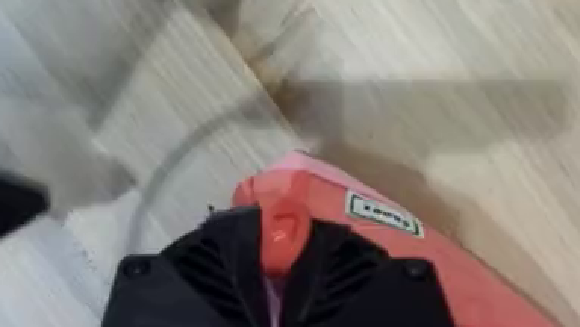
- the bag at <494, 306> depth from viewpoint: 8.2in
- the surface at <296, 130> observed depth: 11.7in
- lens-to-surface at <111, 250> distance: 12.2in
- the surface at <288, 65> depth estimate: 11.6in
- the surface at <288, 65> / the bag at <494, 306> distance: 6.2in
